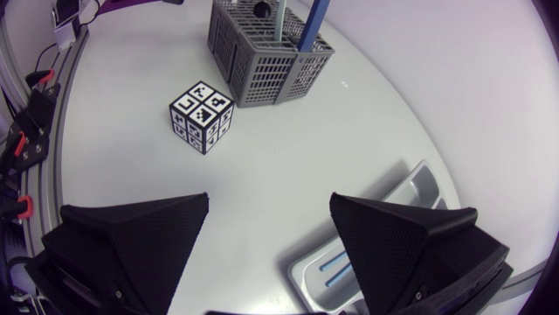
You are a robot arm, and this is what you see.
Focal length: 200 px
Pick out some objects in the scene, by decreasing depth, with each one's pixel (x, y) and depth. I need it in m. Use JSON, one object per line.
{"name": "gray plastic basket", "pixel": [258, 69], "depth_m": 0.255}
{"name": "black and white cube", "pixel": [202, 115], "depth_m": 0.222}
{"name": "blue stick", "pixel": [319, 9], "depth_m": 0.197}

